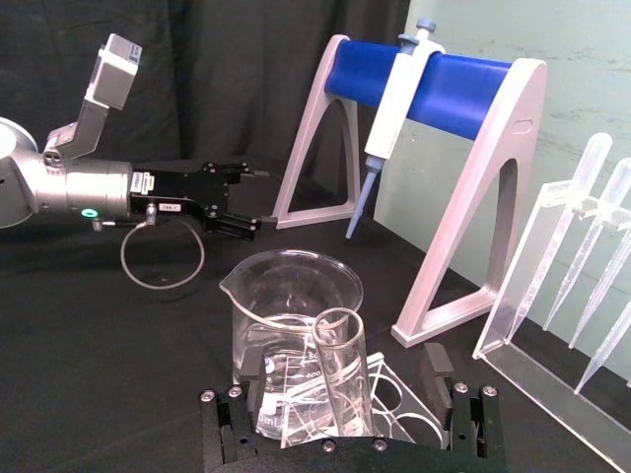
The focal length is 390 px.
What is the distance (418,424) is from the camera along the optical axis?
32.0 centimetres

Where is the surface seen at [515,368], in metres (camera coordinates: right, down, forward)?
(0.196, 0.128, 0.377)

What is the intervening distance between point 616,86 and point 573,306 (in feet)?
1.21

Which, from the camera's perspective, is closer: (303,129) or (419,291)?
(419,291)

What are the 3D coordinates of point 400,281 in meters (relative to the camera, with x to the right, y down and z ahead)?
(0.112, 0.057, 0.506)

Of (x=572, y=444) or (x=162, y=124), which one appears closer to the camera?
(x=572, y=444)

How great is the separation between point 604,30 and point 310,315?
631mm

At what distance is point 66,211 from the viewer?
0.37 metres

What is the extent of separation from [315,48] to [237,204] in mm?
403

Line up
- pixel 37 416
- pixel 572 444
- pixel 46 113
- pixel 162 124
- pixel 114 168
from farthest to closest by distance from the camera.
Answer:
1. pixel 162 124
2. pixel 46 113
3. pixel 114 168
4. pixel 572 444
5. pixel 37 416

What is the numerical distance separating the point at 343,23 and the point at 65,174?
665 mm

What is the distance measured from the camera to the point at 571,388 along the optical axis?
0.36m

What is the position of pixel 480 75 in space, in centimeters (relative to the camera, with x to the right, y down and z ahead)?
(14.8, -14.5, 34.4)

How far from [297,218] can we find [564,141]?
46.9 centimetres

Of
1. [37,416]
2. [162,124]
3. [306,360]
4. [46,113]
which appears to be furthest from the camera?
[162,124]

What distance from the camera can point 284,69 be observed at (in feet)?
2.68

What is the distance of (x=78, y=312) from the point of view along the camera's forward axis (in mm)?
386

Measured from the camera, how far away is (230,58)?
769 mm

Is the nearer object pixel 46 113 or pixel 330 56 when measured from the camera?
pixel 330 56

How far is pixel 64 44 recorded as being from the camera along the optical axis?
62.4cm

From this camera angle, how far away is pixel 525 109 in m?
0.32

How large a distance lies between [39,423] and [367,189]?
0.36 meters

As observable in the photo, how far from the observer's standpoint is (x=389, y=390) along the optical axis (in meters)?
0.35
